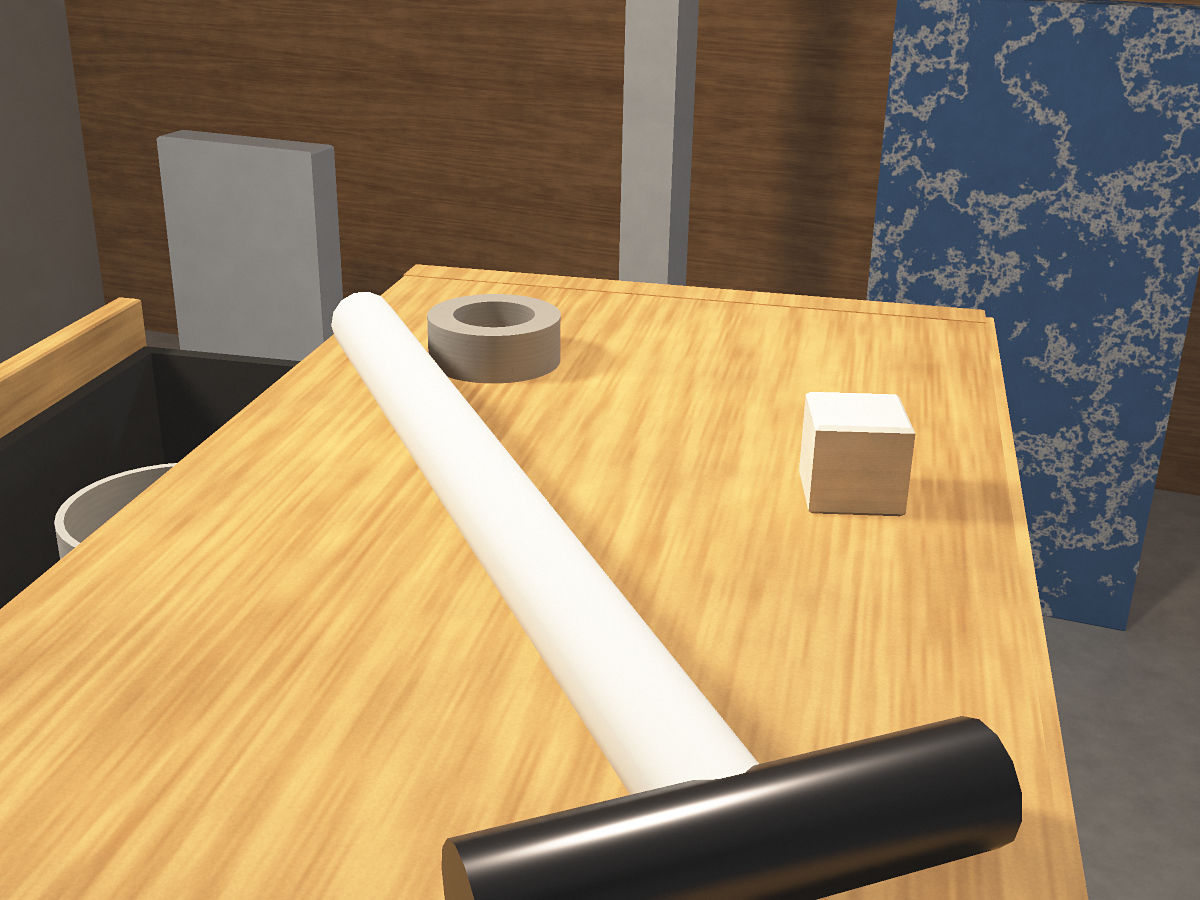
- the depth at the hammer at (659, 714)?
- 11.0 inches
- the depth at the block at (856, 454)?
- 16.1 inches
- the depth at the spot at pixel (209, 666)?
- 13.2 inches
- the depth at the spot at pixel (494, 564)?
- 13.9 inches
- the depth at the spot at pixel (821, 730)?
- 12.5 inches
